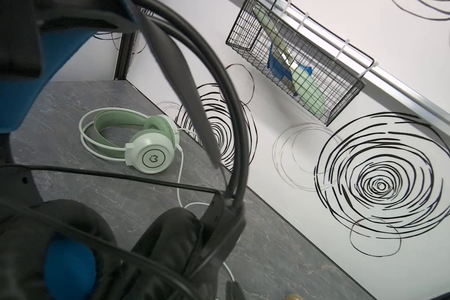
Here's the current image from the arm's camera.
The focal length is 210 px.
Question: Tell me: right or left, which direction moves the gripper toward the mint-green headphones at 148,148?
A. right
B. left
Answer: B

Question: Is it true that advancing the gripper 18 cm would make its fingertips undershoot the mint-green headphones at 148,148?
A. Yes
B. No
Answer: A

